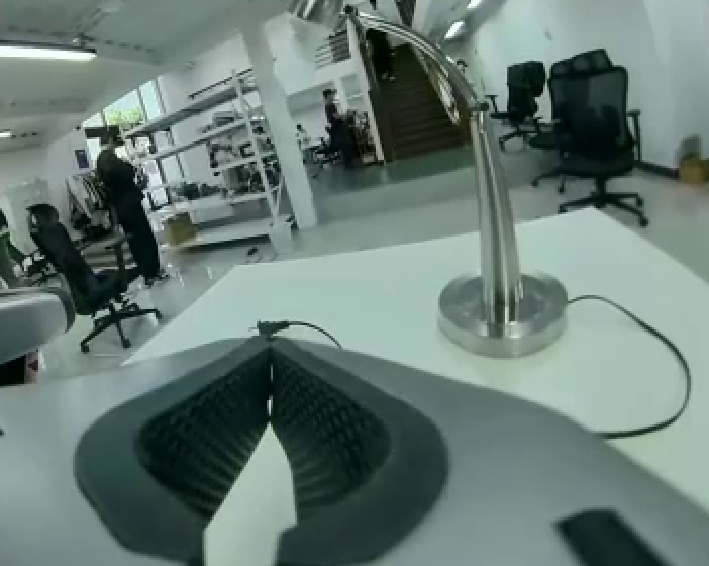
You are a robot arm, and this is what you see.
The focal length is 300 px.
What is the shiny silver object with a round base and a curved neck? A desk lamp
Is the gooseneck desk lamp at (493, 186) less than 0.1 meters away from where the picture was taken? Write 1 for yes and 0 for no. 0
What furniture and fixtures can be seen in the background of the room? There are black office chairs, white shelves, a staircase and a pillar.
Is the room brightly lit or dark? Brightly lit
